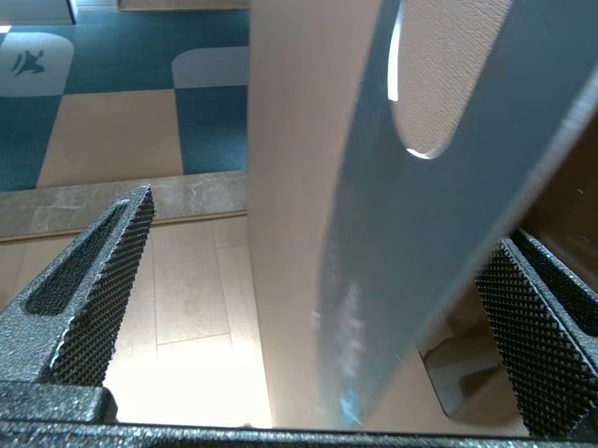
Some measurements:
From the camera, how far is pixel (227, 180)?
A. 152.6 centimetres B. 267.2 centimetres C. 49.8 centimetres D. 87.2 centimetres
A
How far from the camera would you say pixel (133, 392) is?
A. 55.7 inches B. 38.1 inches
B
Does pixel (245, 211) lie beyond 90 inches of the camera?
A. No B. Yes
A
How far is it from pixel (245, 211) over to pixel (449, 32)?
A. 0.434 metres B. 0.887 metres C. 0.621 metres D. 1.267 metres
D
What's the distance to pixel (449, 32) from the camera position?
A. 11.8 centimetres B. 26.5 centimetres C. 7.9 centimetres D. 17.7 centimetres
D
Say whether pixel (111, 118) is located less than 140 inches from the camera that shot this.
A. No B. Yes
B
